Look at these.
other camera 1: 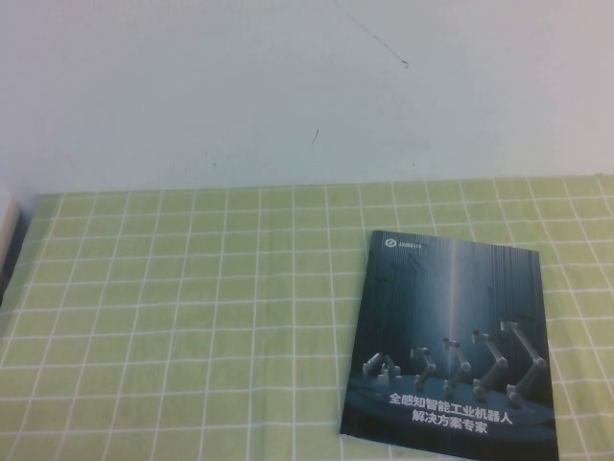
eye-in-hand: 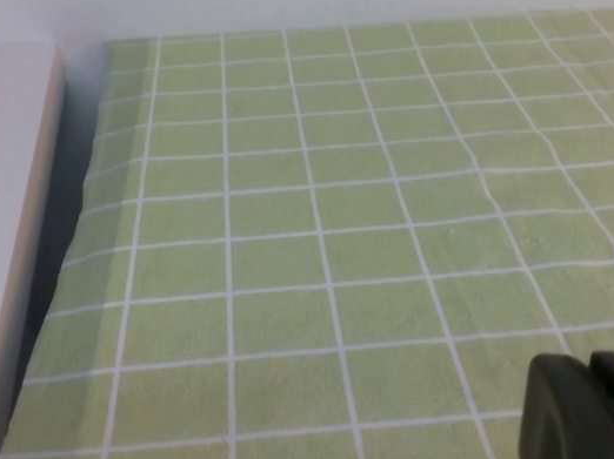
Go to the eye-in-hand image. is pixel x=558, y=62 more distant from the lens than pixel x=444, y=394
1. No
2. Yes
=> 2
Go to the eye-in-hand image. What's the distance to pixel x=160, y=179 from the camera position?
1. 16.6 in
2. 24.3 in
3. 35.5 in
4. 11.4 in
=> 1
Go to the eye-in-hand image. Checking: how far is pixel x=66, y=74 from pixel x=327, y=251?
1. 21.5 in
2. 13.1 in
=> 2
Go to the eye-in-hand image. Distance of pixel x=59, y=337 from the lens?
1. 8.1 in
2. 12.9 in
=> 2
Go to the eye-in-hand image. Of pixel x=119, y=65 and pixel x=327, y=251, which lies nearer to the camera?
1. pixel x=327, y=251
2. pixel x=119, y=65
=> 1
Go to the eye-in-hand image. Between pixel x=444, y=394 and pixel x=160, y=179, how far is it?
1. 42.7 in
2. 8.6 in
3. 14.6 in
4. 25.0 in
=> 2
